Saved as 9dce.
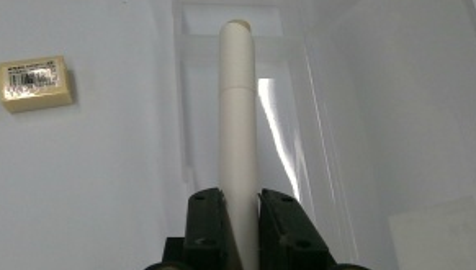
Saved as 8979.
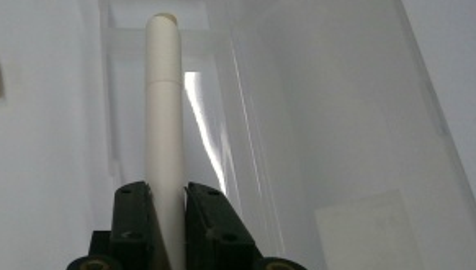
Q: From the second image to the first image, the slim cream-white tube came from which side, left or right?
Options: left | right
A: left
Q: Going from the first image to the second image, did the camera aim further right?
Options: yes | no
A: yes
